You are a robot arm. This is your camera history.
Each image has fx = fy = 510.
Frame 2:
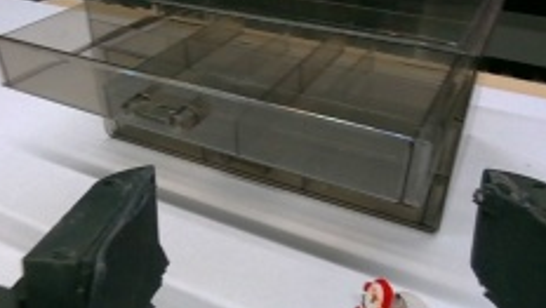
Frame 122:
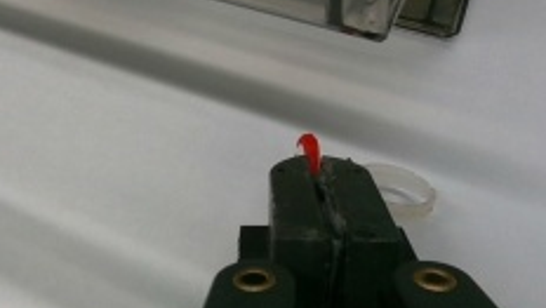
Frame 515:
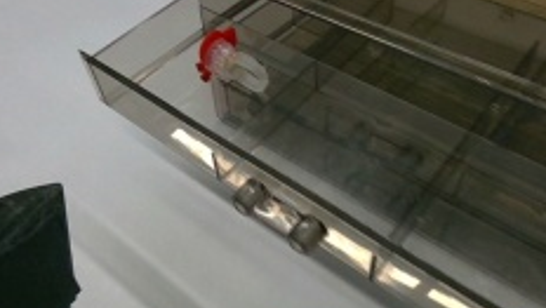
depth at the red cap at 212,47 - 9.2 inches
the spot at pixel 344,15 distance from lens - 8.5 inches
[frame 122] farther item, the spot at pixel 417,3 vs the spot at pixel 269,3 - The spot at pixel 417,3
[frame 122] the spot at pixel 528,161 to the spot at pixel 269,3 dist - 3.6 inches
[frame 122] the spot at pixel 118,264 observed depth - 4.9 inches
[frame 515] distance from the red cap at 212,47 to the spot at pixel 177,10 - 1.1 inches
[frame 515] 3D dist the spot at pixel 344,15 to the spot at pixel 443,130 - 2.5 inches
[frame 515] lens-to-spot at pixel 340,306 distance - 9.3 inches
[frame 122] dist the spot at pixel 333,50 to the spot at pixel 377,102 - 0.9 inches
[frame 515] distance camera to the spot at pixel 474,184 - 7.8 inches
